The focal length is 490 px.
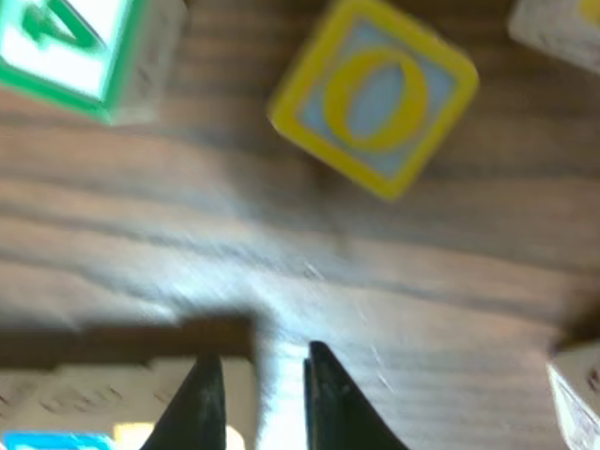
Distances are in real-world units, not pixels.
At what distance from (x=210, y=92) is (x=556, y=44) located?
7.9 centimetres

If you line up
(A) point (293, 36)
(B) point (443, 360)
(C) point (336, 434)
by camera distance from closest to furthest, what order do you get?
1. (C) point (336, 434)
2. (A) point (293, 36)
3. (B) point (443, 360)

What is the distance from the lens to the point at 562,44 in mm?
109

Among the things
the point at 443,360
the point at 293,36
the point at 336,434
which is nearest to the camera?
the point at 336,434

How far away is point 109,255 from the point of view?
135mm

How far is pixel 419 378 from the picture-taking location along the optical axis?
5.63 inches

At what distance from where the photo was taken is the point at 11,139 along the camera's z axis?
0.414 feet

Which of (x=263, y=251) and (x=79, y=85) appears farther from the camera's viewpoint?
(x=263, y=251)

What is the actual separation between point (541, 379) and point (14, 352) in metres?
0.154

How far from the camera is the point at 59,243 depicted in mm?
134

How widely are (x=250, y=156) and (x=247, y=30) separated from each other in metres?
0.031

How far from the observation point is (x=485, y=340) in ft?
0.458

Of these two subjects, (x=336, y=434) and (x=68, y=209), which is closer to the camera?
(x=336, y=434)

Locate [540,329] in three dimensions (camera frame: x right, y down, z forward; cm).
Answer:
(6.4, 2.8, 13.8)

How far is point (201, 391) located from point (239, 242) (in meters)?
0.061

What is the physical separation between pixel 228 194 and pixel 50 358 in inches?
3.01

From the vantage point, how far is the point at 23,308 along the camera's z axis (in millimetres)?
139

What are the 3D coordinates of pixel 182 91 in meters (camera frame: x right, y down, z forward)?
(-0.030, -0.034, 0.123)

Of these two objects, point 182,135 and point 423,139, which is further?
point 182,135

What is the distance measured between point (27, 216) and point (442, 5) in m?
0.122

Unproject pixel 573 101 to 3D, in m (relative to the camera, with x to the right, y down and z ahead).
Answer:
(0.065, -0.030, 0.123)

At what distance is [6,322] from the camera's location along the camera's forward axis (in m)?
0.141

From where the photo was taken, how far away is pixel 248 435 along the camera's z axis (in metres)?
0.133
